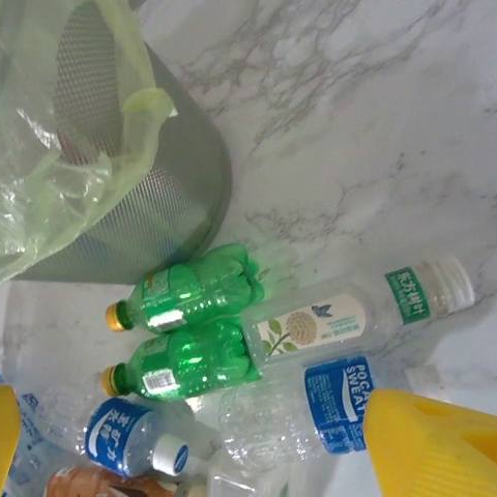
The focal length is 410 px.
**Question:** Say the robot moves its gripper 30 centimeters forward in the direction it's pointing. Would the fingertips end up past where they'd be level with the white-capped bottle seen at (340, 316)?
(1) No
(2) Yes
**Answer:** (2)

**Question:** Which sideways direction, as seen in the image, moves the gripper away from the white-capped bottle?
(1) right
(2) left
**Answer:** (2)

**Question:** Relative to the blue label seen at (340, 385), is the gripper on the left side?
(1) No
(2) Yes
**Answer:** (2)

